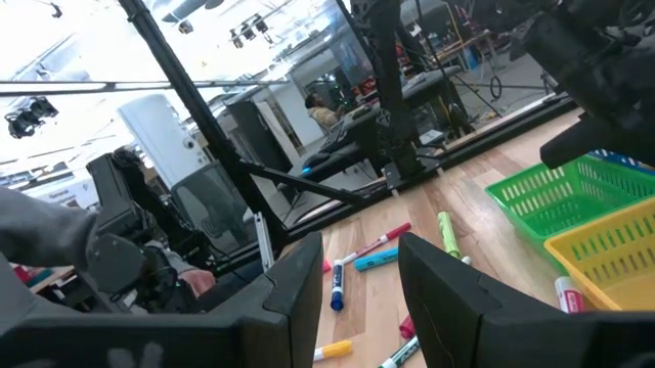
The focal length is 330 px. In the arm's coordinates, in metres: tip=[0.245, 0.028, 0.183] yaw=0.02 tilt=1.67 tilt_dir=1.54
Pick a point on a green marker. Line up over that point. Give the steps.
Green marker: pixel (407, 352)
Spot straight below the gripper: below the image
Error right in the image ≈ -0.024 m
Error up in the image ≈ 0.171 m
Image right, in the arm's axes = (cos(yaw), sin(yaw)) = (cos(0.02), sin(0.02)) = (1.000, 0.020)
Image up, in the arm's axes = (-sin(yaw), cos(yaw)) = (-0.020, 1.000)
Move = error right × image right + error up × image up = -0.024 × (1.000, 0.020) + 0.171 × (-0.020, 1.000) = (-0.027, 0.171) m
Goal = tip + move = (0.245, 0.028) + (-0.027, 0.171) = (0.218, 0.199) m
Distance to move = √((-0.027)² + 0.171²) = 0.173 m
Lined up before moving (within 0.02 m)? 0.173 ≥ 0.02, so no
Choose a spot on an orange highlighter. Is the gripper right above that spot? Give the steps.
Orange highlighter: pixel (338, 349)
Spot straight below the gripper: below the image
Error right in the image ≈ -0.100 m
Error up in the image ≈ 0.220 m
Image right, in the arm's axes = (cos(yaw), sin(yaw)) = (cos(0.02), sin(0.02)) = (1.000, 0.020)
Image up, in the arm's axes = (-sin(yaw), cos(yaw)) = (-0.020, 1.000)
Move = error right × image right + error up × image up = -0.100 × (1.000, 0.020) + 0.220 × (-0.020, 1.000) = (-0.104, 0.218) m
Goal = tip + move = (0.245, 0.028) + (-0.104, 0.218) = (0.141, 0.246) m
Distance to move = √((-0.104)² + 0.218²) = 0.242 m
Lined up (within 0.02 m)? 0.242 ≥ 0.02, so no
